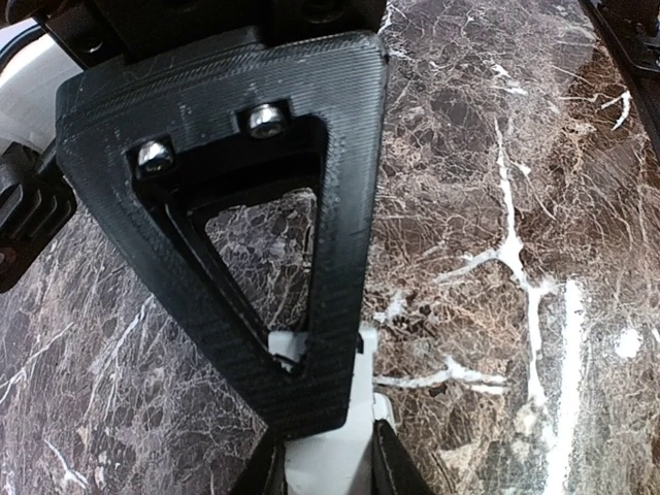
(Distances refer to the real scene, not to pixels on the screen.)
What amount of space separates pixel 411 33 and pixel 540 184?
20.3 centimetres

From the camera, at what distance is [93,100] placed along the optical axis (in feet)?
0.182

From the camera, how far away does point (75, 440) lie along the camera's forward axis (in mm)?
191

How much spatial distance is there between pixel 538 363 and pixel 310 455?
0.117m

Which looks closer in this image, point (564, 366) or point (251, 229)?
point (564, 366)

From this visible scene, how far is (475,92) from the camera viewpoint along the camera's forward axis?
22.5 centimetres

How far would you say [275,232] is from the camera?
0.219 m

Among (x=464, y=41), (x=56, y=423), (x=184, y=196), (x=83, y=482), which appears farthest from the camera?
(x=464, y=41)

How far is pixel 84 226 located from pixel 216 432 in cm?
26.2

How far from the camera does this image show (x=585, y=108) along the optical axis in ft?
0.617

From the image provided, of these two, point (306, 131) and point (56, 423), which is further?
point (56, 423)

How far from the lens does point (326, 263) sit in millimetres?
68

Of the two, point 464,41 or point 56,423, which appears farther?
point 464,41

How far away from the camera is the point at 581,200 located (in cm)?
16.3

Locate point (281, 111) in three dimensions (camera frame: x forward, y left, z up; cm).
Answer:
(6.1, 0.7, 2.5)

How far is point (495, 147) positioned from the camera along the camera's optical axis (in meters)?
0.198

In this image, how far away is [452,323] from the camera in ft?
0.524

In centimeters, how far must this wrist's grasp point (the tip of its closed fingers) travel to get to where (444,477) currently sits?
7.8

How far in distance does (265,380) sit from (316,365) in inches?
0.44

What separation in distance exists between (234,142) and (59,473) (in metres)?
0.292

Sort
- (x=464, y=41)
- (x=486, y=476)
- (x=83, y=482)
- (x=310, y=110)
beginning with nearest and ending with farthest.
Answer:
(x=310, y=110), (x=486, y=476), (x=83, y=482), (x=464, y=41)

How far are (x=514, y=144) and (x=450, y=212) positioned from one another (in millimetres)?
68

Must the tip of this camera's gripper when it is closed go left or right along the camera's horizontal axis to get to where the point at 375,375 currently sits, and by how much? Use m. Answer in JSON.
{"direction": "right", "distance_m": 0.023}

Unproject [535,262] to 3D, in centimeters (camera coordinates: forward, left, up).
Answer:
(15.8, -11.0, -0.7)

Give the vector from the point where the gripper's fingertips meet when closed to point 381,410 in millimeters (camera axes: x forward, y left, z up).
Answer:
(38, -21, -11)

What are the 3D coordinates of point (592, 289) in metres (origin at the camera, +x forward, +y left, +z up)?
(0.141, -0.136, -0.020)

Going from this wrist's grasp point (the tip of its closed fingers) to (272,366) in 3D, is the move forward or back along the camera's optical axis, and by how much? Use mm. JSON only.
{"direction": "back", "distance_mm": 22}
